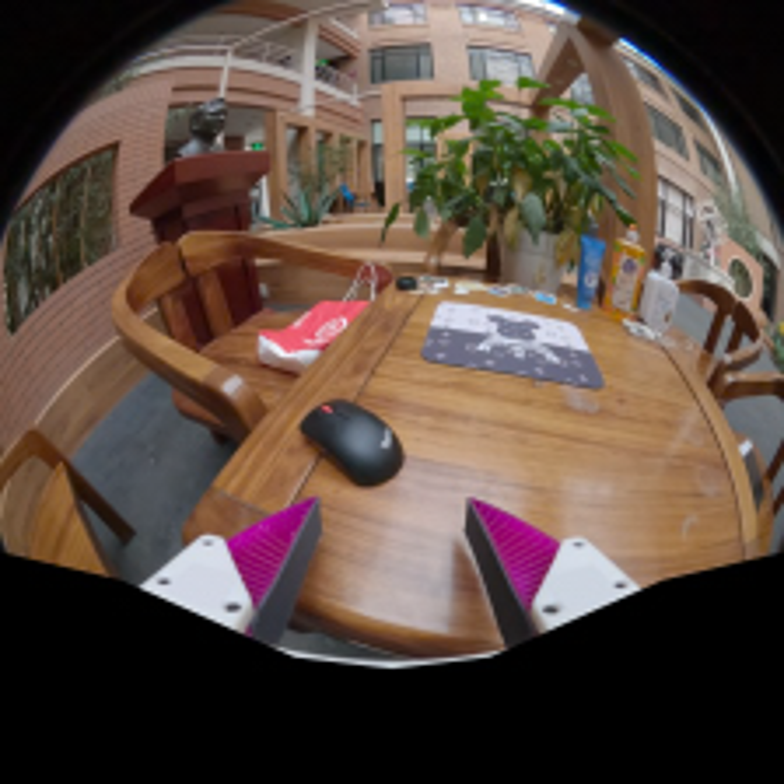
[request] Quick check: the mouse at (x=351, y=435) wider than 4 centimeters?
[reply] yep
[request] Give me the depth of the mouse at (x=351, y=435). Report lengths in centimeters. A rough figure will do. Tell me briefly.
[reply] Seen from the camera, the mouse at (x=351, y=435) lies at a depth of 25 centimeters.
